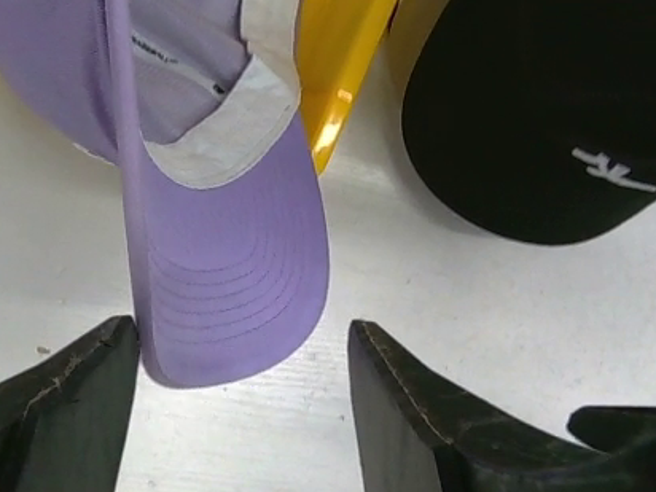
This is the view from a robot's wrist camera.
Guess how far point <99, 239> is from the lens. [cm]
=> 33.5 cm
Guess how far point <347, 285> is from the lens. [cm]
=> 38.9 cm
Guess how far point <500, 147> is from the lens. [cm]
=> 31.2 cm
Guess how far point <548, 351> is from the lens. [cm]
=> 44.7 cm
